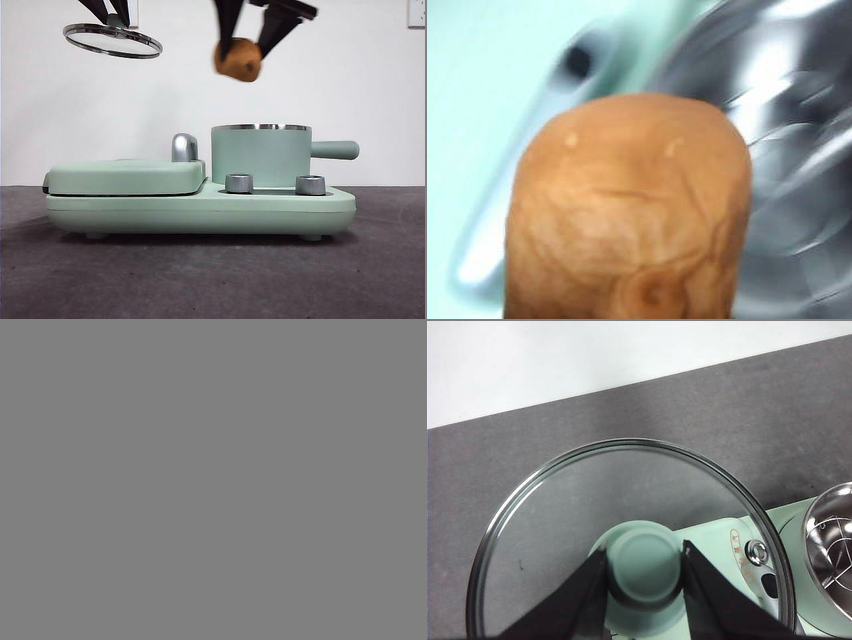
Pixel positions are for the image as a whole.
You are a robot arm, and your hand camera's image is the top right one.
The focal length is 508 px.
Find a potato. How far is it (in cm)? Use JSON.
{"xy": [624, 288], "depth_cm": 8.4}
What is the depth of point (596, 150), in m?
0.088
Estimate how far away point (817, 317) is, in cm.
21.4
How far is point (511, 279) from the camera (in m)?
0.093
